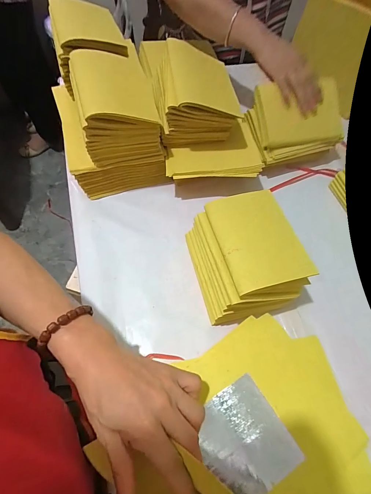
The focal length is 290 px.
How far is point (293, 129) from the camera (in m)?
0.543
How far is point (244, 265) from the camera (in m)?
0.363
